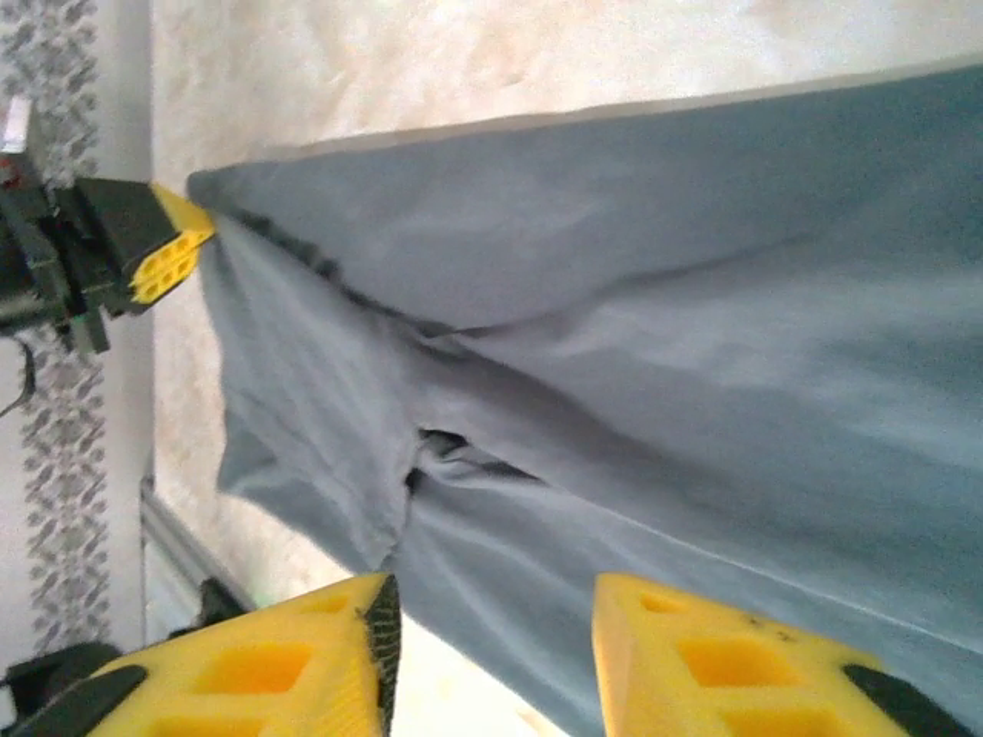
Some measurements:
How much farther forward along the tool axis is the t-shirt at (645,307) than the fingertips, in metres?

approximately 0.123 m

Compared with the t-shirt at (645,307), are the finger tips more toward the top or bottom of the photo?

bottom

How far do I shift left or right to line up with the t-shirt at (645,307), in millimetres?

51 mm right

